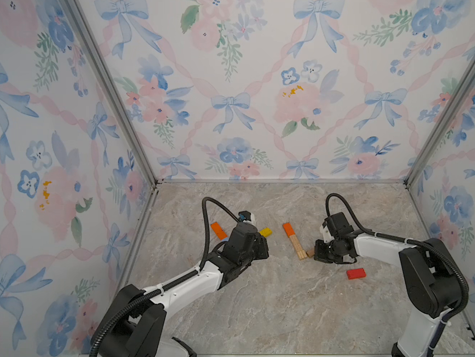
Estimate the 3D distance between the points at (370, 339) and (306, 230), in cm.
43.1
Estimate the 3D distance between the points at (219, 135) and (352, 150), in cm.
56.4
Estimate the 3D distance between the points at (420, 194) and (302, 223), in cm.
56.9
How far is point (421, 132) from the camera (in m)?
1.070
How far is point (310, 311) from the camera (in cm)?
87.3
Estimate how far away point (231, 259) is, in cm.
66.5
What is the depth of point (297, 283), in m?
0.930
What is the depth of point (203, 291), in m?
0.570
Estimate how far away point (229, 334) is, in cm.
82.5
